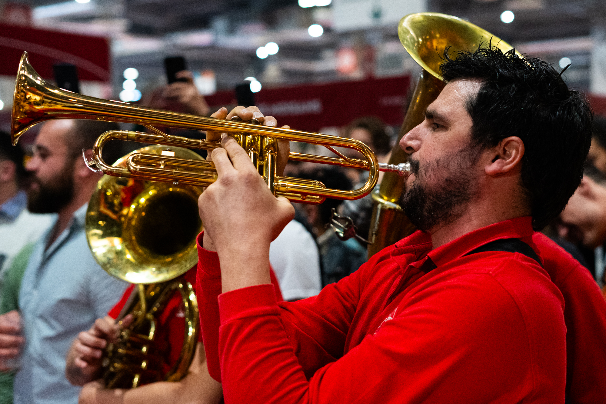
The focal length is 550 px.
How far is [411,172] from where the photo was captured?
5.06 feet

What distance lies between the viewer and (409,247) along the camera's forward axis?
163 centimetres

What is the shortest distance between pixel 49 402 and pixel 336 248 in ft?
6.17

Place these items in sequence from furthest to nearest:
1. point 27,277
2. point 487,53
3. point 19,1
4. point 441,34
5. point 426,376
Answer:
point 19,1 → point 27,277 → point 441,34 → point 487,53 → point 426,376

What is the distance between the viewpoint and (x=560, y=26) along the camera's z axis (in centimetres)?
1316

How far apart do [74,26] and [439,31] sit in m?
12.1

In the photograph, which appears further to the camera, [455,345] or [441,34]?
[441,34]

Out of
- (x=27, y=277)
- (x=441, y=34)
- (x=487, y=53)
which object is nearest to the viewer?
(x=487, y=53)

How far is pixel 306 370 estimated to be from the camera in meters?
1.62

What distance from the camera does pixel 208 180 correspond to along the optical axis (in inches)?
63.6

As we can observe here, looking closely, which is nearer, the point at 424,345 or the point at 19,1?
the point at 424,345

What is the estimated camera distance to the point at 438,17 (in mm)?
2129

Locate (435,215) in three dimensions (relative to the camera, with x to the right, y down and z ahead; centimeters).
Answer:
(36, 4, 149)

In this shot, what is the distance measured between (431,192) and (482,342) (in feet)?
1.57

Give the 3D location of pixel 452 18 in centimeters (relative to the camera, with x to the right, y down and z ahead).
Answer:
(57, -70, 211)

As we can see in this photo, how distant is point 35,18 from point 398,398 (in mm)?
12743

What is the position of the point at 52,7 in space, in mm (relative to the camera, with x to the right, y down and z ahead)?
(-5124, -3985, 11352)

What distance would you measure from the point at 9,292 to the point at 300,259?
158 cm

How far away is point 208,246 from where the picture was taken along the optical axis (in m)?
1.50

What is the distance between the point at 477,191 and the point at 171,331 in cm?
134

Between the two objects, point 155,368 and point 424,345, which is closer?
point 424,345

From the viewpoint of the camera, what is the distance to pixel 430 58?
2.04 meters

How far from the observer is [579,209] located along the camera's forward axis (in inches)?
105
